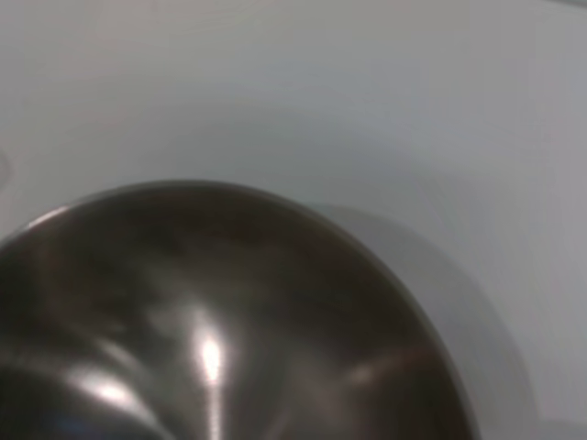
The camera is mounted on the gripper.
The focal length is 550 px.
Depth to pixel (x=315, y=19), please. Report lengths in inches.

around 14.6 inches

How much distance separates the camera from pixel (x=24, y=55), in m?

around 0.403 meters

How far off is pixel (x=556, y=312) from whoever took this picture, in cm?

around 27.8 centimeters

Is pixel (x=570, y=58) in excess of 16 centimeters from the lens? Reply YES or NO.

YES

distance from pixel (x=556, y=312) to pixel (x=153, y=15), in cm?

around 32.8 centimeters

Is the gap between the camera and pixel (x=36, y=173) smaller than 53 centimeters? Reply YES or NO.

YES

